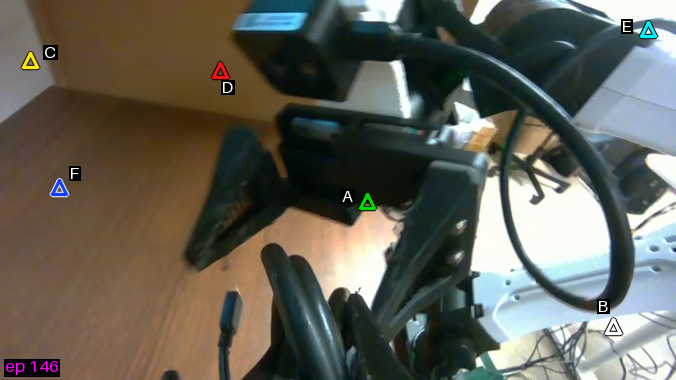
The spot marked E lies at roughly 7 inches from the camera.
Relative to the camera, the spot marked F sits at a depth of 22 inches.
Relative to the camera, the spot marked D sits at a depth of 30 inches.
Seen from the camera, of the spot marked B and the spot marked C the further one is the spot marked B.
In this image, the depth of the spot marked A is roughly 8 inches.
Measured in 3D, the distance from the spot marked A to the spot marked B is 70 inches.
